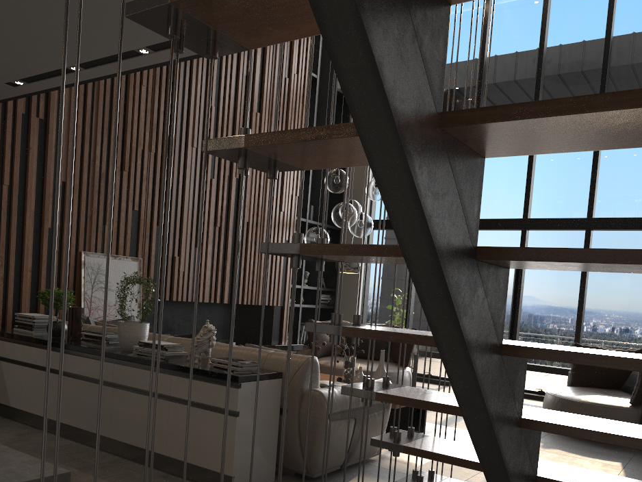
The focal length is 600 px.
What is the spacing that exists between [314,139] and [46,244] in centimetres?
510

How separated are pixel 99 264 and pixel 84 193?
71 cm

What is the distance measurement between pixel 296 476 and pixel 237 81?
18.1 ft

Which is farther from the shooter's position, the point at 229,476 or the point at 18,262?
the point at 18,262

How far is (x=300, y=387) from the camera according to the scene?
3.62m

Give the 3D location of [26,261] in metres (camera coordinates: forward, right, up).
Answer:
(5.56, -2.70, -0.19)

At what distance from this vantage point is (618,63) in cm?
831

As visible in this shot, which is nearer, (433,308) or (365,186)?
(433,308)

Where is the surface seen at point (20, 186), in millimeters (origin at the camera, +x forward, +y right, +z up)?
(5586, -2717, 480)

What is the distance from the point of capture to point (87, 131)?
6.14 meters

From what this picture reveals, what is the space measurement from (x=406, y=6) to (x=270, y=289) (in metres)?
7.54

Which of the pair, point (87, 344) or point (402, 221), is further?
point (87, 344)

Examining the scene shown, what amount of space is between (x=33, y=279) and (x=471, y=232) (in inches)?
208

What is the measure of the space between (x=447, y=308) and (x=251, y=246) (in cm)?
695

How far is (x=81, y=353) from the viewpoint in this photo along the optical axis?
423 centimetres

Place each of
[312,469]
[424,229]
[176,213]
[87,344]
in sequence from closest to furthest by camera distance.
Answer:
[424,229]
[312,469]
[87,344]
[176,213]

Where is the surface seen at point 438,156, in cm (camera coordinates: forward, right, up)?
(115, 22, 15)

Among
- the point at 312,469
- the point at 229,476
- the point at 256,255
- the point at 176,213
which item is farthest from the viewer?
the point at 256,255

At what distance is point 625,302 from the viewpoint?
7.80 m

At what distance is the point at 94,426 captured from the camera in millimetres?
4078

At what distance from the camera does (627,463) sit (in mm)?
4761

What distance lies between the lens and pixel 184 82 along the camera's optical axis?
7.20 meters

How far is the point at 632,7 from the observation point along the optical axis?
832 cm
